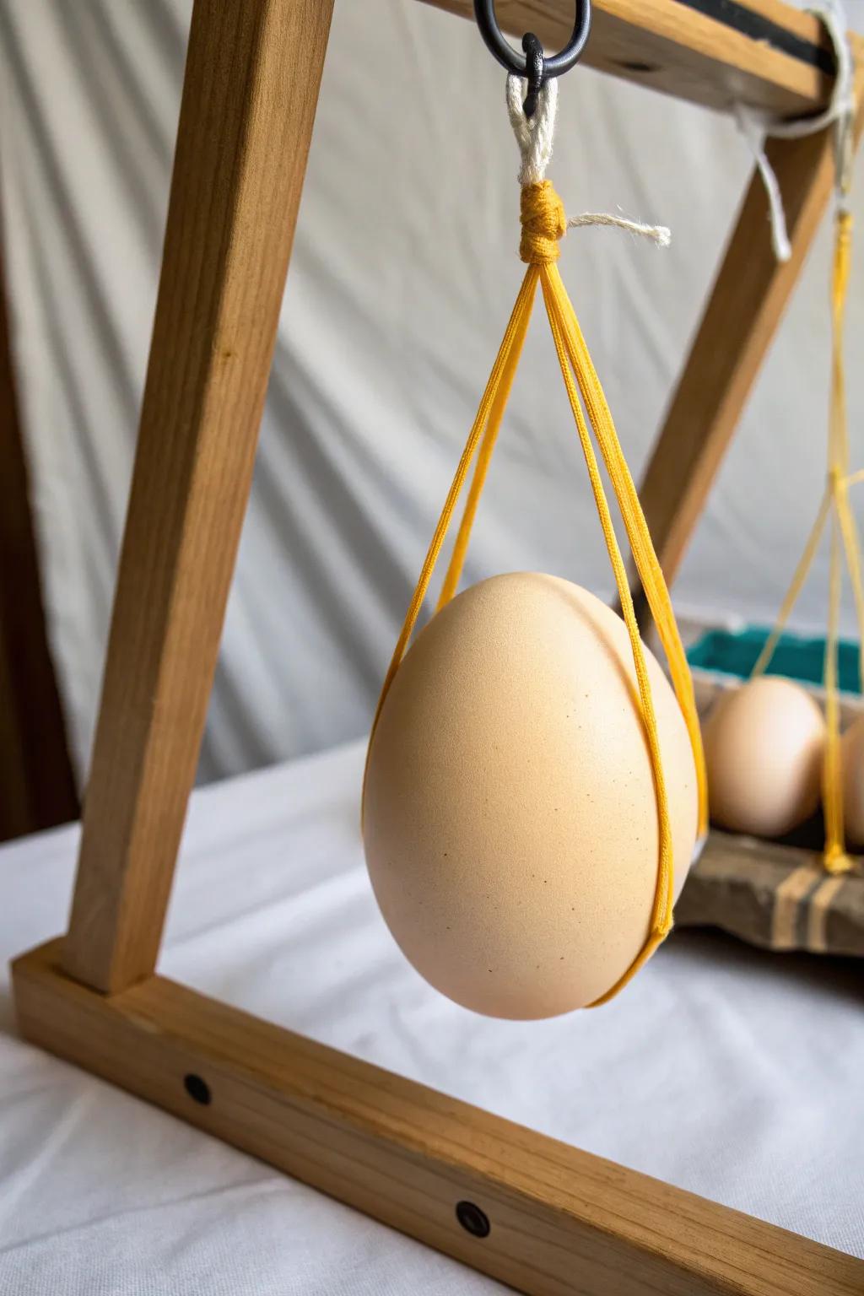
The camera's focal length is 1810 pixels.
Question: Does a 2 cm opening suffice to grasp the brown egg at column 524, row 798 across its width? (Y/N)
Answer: N

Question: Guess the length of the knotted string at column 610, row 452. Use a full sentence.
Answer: The length of the knotted string at column 610, row 452 is about 11.8 cm.

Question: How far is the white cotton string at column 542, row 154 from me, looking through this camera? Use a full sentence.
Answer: Relative to the camera, the white cotton string at column 542, row 154 sits at a depth of 22.7 cm.

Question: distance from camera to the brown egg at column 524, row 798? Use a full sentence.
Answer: The camera sees the brown egg at column 524, row 798 at a depth of 23.4 cm.

